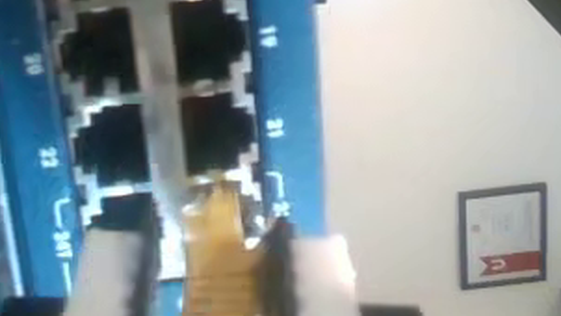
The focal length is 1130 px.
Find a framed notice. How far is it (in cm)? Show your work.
Position in the image: (502, 220)
Endpoints: (459, 237), (545, 237)
Apparent span = 545 − 459 = 86 px
Real span ≈ 31.7 cm
Depth = focal length × real span / apparent span = 1130 × 31.7 / 86 = 416.5 cm
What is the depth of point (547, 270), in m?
3.941
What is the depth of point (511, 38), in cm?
343.0
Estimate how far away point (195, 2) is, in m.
0.150
